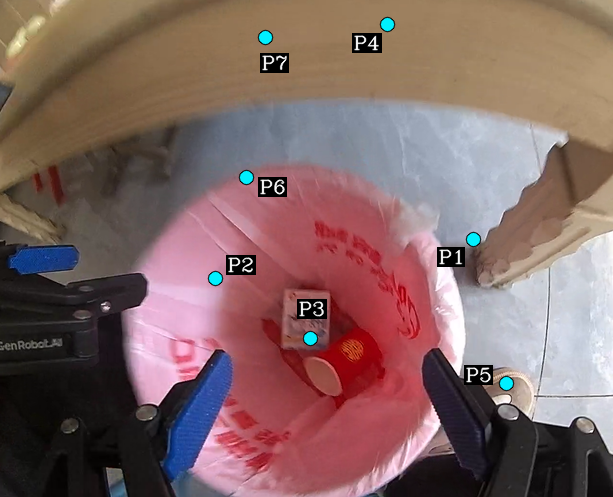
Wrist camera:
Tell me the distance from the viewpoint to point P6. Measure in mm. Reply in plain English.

Looking through the camera, point P6 is about 231 mm away.

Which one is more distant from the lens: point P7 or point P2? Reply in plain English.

Between point P7 and point P2, the one lying at greater depth is point P2.

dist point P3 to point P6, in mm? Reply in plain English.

The segment joining point P3 and point P6 has a length of 249 mm.

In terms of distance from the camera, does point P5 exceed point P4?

yes

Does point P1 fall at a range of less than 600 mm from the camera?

yes

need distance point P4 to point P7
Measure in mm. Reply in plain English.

The estimated distance from point P7 to point P4 is 48 mm.

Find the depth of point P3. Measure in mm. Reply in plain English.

From where the picture was taken, point P3 is about 393 mm away.

